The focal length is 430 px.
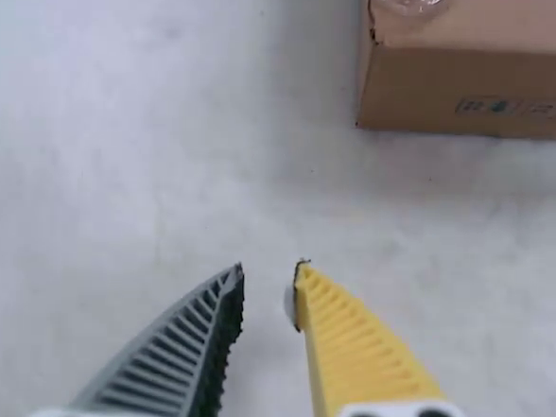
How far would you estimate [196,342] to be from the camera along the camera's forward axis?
0.320ft

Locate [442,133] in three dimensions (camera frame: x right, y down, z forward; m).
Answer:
(0.070, -0.032, 0.183)

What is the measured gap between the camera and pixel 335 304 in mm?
116

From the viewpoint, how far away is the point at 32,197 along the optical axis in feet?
0.60

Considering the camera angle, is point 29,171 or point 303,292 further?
point 29,171

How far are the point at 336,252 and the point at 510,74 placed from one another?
0.09 metres

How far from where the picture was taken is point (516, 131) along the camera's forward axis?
0.18m

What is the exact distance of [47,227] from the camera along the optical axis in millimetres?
178

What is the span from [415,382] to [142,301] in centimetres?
11.3

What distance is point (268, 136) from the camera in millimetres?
187

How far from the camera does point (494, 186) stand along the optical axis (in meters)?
0.18

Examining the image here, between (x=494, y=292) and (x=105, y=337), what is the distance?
14.8cm

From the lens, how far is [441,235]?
170mm

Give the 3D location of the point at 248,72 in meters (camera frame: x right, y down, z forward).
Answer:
(-0.014, -0.063, 0.197)

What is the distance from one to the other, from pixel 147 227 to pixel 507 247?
0.473 ft

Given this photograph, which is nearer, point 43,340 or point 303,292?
point 303,292

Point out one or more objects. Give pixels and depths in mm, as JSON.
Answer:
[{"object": "box", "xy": [463, 83], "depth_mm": 149}]

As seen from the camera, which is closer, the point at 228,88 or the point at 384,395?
the point at 384,395
